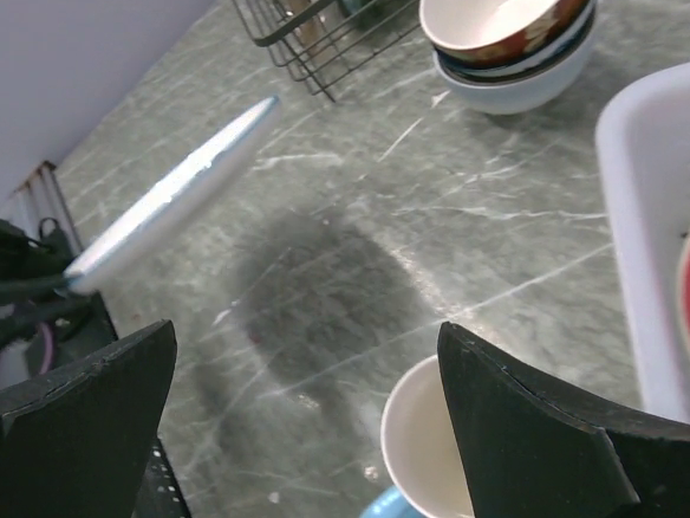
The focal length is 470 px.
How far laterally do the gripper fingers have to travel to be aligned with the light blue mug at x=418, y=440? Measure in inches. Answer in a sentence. The side offset from the fingertips to the light blue mug at x=418, y=440 works out to 2.4 inches right.
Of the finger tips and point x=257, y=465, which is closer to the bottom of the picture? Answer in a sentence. Point x=257, y=465 is nearer the bottom of the picture than the finger tips.
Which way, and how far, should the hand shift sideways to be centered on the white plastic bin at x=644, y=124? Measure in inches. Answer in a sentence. Lining my fingers up with the white plastic bin at x=644, y=124 takes a sideways move of 7.0 inches right.
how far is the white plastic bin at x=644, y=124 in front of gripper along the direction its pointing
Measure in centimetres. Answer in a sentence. Measured along the approach axis, the fingertips are short of the white plastic bin at x=644, y=124 by 14.1 centimetres.
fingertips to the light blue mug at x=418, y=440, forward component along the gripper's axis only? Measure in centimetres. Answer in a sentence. Along where the gripper points, the separation between its tips and the light blue mug at x=418, y=440 is 1.4 centimetres.
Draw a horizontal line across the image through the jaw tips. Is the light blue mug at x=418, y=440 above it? No.
